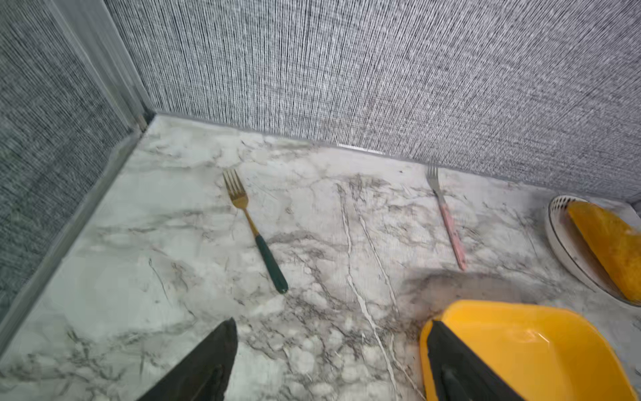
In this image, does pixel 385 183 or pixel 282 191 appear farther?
pixel 385 183

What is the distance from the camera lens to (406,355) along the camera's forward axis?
0.285 meters

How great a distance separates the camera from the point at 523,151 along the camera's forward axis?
1.587 feet

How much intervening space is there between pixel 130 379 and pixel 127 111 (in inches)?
15.13

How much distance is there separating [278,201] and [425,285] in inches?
10.02

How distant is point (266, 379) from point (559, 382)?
39.2 centimetres

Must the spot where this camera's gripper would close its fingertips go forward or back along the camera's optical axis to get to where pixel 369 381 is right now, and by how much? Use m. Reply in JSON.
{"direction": "forward", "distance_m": 0.168}

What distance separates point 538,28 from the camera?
12.64 inches

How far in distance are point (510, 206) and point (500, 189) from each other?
0.123 feet

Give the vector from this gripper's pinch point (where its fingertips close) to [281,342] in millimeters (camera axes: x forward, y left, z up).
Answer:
(169, 55, -102)

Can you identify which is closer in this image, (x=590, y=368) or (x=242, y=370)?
(x=242, y=370)

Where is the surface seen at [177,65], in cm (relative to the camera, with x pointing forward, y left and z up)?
(36.6, 24.5, 21.2)

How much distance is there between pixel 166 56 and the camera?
0.356 meters

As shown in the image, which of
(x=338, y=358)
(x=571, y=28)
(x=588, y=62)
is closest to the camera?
(x=338, y=358)

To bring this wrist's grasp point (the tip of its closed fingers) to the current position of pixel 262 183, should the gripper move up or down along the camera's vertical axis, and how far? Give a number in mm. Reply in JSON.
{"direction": "up", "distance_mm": 82}

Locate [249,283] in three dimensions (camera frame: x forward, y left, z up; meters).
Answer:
(0.288, 0.100, -0.095)

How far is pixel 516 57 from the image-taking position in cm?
35.1

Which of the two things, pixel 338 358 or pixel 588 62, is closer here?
pixel 338 358

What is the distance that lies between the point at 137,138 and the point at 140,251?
20.2 centimetres

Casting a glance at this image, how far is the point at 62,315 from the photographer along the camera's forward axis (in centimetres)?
23.5

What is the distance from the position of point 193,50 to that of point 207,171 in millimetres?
178

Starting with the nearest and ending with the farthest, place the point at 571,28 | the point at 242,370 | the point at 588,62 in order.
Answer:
1. the point at 242,370
2. the point at 571,28
3. the point at 588,62

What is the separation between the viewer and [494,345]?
0.313 m

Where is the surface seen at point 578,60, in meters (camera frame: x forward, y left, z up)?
(0.352, -0.393, 0.212)

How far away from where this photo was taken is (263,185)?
364 mm

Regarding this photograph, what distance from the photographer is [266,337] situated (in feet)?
0.867

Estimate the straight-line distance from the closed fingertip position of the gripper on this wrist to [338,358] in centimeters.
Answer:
21.2
